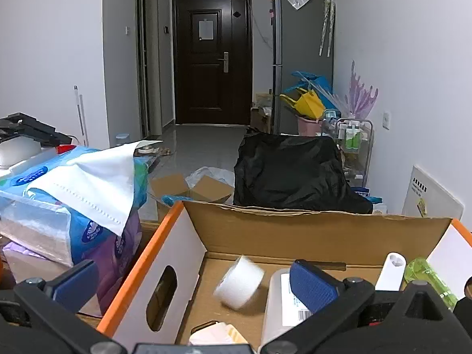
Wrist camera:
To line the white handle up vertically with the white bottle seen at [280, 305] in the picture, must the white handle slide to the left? yes
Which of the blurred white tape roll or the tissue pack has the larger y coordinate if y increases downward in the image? the blurred white tape roll
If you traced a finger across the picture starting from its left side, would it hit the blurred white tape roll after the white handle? no
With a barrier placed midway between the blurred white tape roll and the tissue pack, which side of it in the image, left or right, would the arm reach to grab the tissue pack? left
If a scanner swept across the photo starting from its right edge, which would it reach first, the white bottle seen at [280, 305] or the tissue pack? the white bottle
